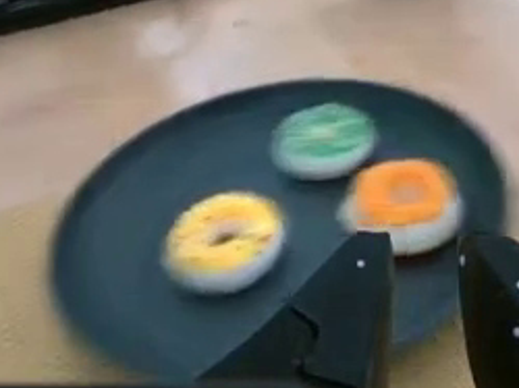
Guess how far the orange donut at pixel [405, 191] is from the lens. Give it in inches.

roughly 11.2 inches

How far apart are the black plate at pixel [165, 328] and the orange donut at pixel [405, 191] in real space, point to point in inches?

roughly 4.3 inches

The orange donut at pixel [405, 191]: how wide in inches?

roughly 1.8 inches

